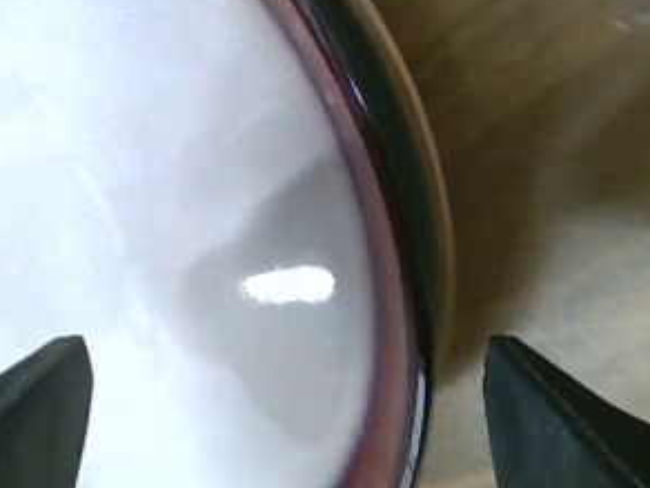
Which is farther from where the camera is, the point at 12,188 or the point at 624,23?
the point at 12,188

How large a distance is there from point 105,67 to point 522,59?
8.7 centimetres

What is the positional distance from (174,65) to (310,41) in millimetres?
50

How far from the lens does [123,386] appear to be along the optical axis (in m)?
0.22

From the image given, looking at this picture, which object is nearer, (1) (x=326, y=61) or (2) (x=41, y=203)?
(1) (x=326, y=61)

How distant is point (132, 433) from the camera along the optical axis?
226mm

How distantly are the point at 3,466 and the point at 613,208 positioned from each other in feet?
0.37

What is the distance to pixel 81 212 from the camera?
21.0cm

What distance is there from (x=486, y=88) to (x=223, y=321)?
0.08 m

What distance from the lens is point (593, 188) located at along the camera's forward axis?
164mm

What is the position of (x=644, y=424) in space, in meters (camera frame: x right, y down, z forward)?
(0.037, 0.021, 0.102)

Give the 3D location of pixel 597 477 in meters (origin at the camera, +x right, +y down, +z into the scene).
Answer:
(0.028, 0.024, 0.088)

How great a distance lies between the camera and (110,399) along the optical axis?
227 mm

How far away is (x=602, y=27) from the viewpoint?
5.93 inches

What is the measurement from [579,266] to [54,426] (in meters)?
0.10

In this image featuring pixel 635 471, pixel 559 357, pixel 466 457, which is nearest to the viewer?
pixel 635 471

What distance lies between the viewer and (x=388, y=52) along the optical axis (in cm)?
14.2

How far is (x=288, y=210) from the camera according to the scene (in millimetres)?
176

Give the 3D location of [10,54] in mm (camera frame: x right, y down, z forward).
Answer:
(-72, -43, 199)

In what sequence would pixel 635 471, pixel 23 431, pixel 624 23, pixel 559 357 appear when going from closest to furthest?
pixel 635 471 < pixel 23 431 < pixel 624 23 < pixel 559 357

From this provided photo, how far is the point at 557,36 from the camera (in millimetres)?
155

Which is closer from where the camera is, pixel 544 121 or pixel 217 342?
pixel 544 121

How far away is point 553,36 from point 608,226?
3.7 centimetres
